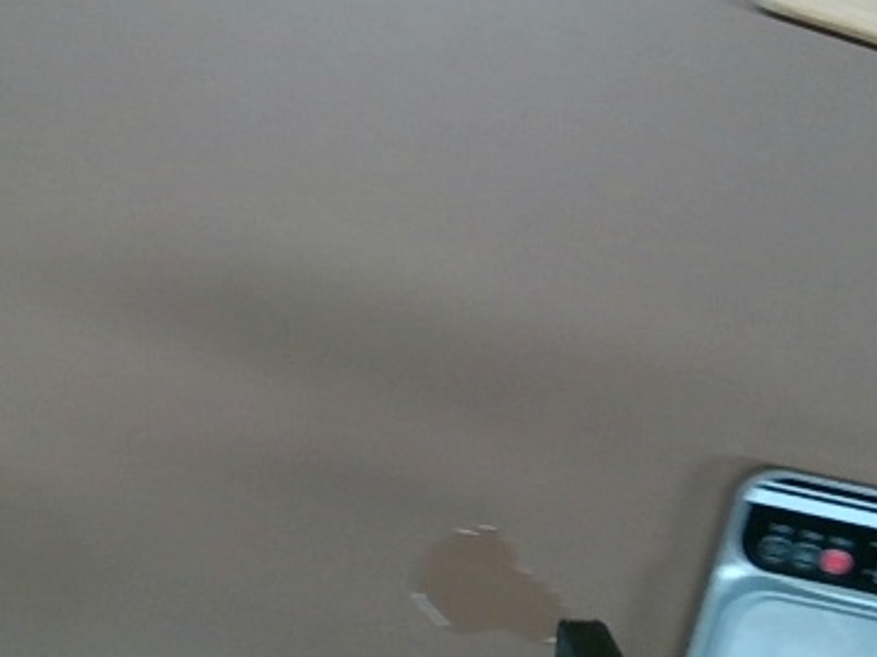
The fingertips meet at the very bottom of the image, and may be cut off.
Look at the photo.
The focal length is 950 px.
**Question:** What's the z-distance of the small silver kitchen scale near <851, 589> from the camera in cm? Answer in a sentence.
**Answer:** The range from the camera to the small silver kitchen scale near <851, 589> is 44.5 centimeters.

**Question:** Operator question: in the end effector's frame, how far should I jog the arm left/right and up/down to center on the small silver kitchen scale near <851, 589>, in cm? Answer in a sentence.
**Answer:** Move the gripper 25.2 centimeters to the right and 10.8 centimeters down.

